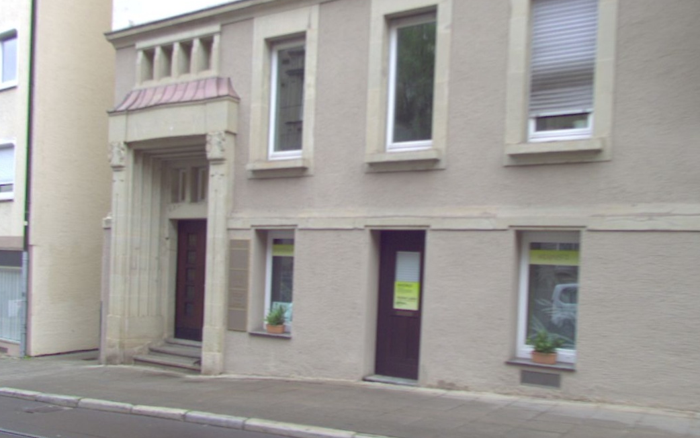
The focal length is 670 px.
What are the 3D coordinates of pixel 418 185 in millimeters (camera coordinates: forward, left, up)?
(9802, -991, 456)

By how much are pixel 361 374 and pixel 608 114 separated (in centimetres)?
488

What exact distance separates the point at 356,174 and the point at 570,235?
3.30m

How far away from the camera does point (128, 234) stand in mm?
12995

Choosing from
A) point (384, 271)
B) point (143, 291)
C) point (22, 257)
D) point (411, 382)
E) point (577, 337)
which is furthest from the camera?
point (22, 257)

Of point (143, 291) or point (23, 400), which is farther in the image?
point (143, 291)

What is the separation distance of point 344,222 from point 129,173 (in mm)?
5104

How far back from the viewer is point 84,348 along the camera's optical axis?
16.1 m

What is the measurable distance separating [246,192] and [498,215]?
4587 millimetres

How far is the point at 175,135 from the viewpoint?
482 inches

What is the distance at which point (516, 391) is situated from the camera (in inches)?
343

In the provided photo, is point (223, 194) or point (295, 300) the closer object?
point (295, 300)

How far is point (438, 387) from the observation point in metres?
9.29

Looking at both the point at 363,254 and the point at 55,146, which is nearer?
the point at 363,254

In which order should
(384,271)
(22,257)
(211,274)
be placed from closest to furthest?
(384,271) < (211,274) < (22,257)

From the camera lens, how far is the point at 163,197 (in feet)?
44.3

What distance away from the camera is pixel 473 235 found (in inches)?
363

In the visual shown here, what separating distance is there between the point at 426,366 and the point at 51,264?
1025 centimetres

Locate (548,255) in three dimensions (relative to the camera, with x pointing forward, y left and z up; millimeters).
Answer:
(9031, -2658, -485)

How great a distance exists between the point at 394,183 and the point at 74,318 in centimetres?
989

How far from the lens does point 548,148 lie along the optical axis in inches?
343

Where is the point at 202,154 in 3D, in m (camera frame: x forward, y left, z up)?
(12.85, 2.81, 1.18)

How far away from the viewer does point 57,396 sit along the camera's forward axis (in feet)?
30.4
